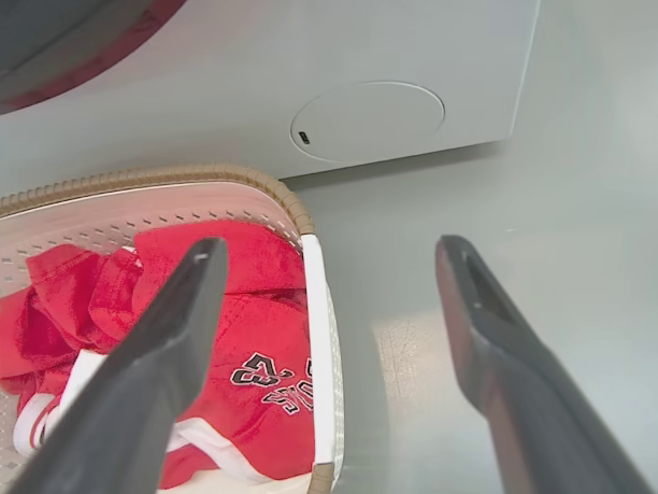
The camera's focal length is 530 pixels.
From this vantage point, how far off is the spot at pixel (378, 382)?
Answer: 38.8 centimeters
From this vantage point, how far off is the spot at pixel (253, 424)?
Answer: 32.4 centimeters
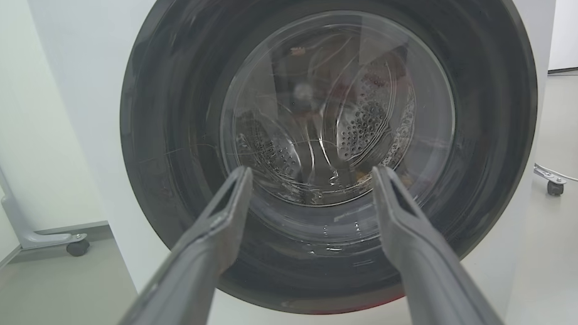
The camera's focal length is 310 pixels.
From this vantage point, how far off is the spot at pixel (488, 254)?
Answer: 48.9 centimeters
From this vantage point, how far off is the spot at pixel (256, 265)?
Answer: 41.1 centimeters
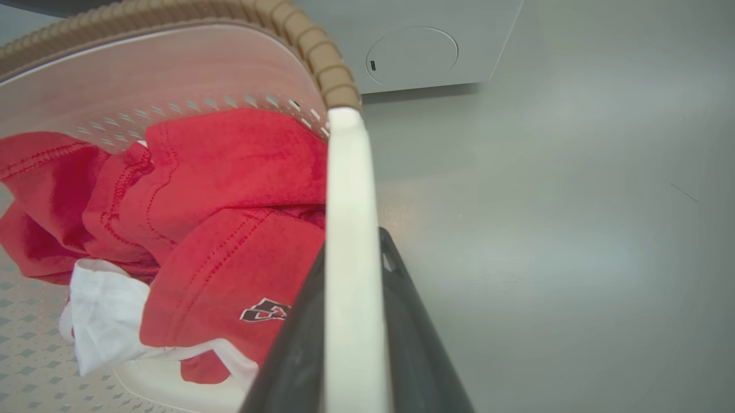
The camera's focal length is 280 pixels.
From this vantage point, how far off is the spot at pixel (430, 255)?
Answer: 25.8 centimeters
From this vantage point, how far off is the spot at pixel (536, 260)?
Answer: 25.0 centimeters
